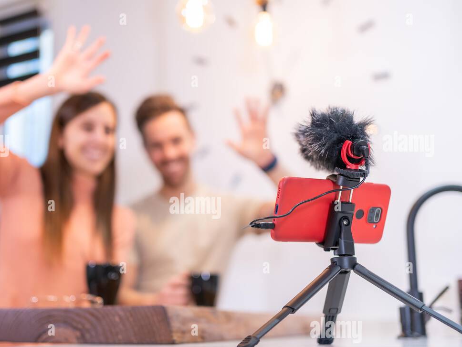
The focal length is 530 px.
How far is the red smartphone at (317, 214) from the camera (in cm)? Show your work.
Opposite edges: (274, 208), (386, 216)
Actual size across the view: about 15.5 cm
Apparent size = sqrt((386 - 274)^2 + (216 - 208)^2) = 112 px
Distance from the camera = focal length * actual size / apparent size = 530 * 15.5 / 112 = 73.3 cm
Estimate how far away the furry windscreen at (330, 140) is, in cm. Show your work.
Opposite edges: (293, 134), (370, 134)
Actual size across the view: about 10.5 cm
Apparent size = 370 - 293 = 77 px
Distance from the camera = focal length * actual size / apparent size = 530 * 10.5 / 77 = 72.3 cm
